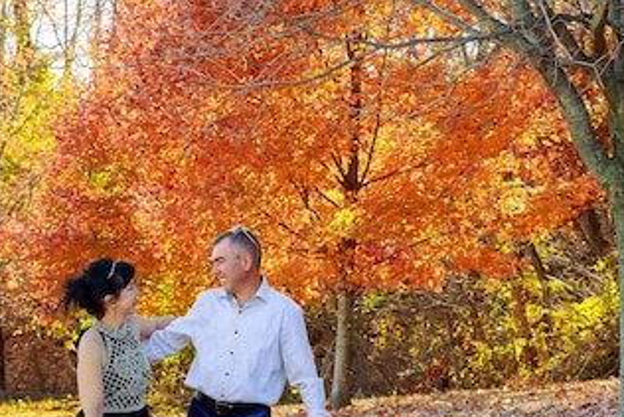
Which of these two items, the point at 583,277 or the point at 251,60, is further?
the point at 583,277

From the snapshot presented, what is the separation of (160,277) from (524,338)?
8353 mm

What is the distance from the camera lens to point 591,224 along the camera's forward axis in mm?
21942

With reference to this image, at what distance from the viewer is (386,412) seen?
16573 mm

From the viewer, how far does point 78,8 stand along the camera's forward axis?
2701cm

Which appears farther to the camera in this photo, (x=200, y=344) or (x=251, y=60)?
(x=251, y=60)

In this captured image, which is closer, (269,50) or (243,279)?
(243,279)

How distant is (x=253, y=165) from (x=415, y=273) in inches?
104

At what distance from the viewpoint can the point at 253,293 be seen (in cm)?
597

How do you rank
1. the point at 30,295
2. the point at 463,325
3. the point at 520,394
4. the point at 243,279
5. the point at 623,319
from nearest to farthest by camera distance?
the point at 243,279 < the point at 623,319 < the point at 520,394 < the point at 30,295 < the point at 463,325

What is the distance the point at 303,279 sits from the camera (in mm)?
15302

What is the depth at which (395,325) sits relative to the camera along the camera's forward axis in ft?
86.3

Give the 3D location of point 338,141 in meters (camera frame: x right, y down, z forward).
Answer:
(0.33, -0.84, 14.57)

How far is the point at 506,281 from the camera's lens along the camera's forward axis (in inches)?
916

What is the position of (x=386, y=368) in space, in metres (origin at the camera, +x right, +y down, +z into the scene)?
(1.72, 3.72, 26.80)

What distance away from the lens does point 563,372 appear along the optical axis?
71.8ft

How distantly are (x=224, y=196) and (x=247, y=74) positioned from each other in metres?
2.09

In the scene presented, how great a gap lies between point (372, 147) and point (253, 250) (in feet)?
30.6

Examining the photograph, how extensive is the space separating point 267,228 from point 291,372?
9.21 m

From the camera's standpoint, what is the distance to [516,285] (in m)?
23.5

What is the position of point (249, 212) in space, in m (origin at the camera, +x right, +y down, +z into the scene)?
(-0.80, 0.05, 14.87)

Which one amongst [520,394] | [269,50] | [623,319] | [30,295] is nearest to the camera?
[623,319]

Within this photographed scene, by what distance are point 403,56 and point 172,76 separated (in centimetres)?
319
